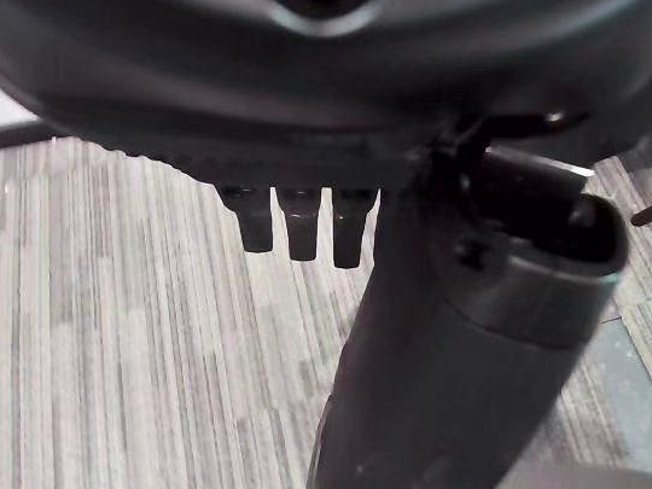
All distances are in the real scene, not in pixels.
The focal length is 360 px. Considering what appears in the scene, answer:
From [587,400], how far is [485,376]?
26.74 inches

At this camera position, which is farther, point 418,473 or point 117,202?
point 117,202

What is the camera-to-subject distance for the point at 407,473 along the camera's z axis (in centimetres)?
10.2

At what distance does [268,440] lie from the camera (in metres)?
0.561

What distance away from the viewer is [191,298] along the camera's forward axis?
653 millimetres

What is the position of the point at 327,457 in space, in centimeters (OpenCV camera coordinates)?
(0.1, 7.7, 12.6)

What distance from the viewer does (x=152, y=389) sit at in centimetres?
59.8

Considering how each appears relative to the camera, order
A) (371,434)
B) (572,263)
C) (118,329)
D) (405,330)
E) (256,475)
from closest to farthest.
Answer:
(572,263) → (405,330) → (371,434) → (256,475) → (118,329)

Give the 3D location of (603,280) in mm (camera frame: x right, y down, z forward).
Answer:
(49, 6, 62)

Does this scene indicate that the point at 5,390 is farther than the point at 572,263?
Yes

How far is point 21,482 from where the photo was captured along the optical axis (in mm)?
554

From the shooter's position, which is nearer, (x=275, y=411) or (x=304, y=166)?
(x=304, y=166)

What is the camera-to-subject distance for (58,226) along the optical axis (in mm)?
719

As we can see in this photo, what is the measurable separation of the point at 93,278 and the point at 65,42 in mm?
741

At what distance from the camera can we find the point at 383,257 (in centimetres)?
8.7

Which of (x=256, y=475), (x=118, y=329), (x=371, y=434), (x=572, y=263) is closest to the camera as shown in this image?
(x=572, y=263)

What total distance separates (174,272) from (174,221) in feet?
0.335

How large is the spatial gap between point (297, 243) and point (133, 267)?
623 mm

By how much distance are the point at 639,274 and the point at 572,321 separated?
2.667ft

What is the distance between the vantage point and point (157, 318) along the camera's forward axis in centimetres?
64.3

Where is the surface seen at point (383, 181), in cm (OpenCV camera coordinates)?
(1.1, -1.2, 7.2)

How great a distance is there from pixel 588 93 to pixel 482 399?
64 millimetres

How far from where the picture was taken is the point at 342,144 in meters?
0.060
